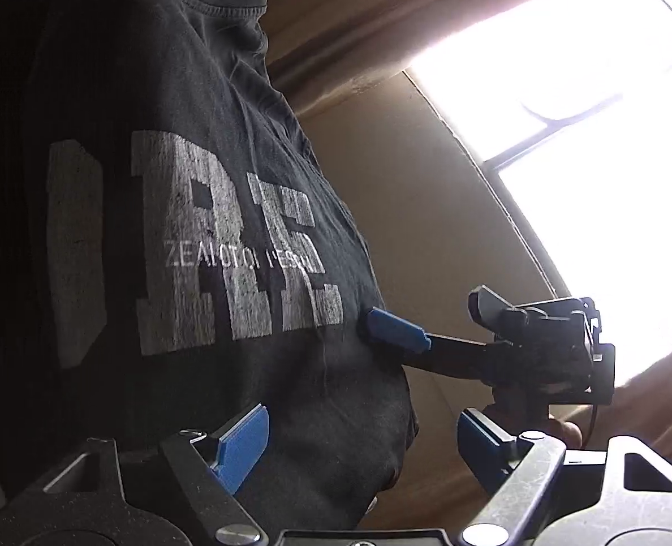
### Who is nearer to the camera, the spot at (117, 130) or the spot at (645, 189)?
the spot at (117, 130)

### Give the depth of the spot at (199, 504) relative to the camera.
7 centimetres

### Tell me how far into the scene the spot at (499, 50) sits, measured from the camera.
109 centimetres

